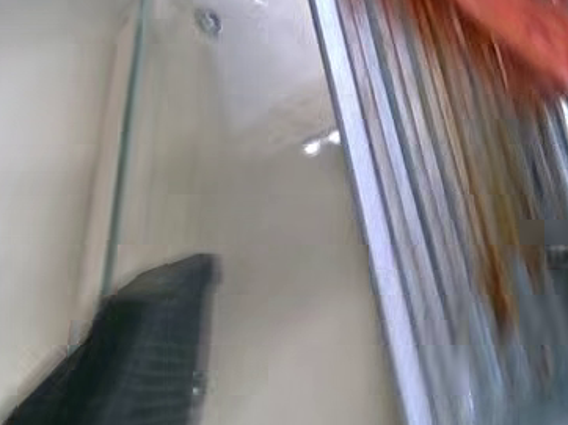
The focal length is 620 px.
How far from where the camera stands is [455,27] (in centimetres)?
16.1

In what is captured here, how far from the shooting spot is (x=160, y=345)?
0.077m

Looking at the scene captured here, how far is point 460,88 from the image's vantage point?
0.152 meters

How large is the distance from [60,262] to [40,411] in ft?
0.441

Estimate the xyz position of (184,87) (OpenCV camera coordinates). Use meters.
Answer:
(-0.041, -0.053, 0.266)

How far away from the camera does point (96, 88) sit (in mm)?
232

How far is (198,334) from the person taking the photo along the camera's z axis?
9.2 centimetres

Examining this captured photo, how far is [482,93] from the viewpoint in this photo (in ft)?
0.525

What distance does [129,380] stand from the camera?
68mm

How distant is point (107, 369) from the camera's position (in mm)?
68

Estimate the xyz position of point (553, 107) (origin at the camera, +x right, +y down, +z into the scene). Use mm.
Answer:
(86, -34, 189)

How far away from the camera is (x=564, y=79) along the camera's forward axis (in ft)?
0.619

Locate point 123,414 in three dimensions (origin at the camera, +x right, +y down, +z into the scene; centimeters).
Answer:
(-1.6, 2.1, 6.6)
